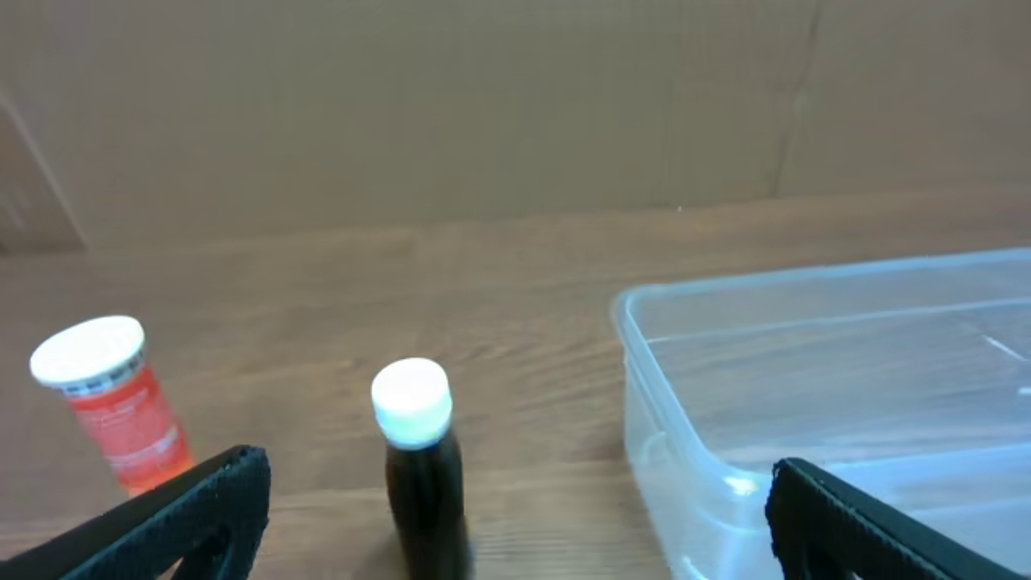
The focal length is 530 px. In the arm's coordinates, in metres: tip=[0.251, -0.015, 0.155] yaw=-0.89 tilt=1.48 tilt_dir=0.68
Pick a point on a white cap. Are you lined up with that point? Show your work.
White cap: at (409, 384)
Going straight down, the gripper lands: below the image
Offset right in the image: about -0.040 m
Offset up in the image: about 0.085 m
Image right, in the arm's axes = (cos(yaw), sin(yaw)) = (cos(-0.89), sin(-0.89)) = (0.629, -0.777)
Image up, in the arm's axes = (-sin(yaw), cos(yaw)) = (0.777, 0.629)
Move = offset right * image right + offset up * image up = -0.040 * (0.629, -0.777) + 0.085 * (0.777, 0.629) = (0.041, 0.085) m
Goal = tip + move = (0.251, -0.015) + (0.041, 0.085) = (0.292, 0.070) m
Distance to move = sqrt(0.041^2 + 0.085^2) = 0.094 m
Lined up (within 0.02 m)? 0.094 >= 0.02, so no
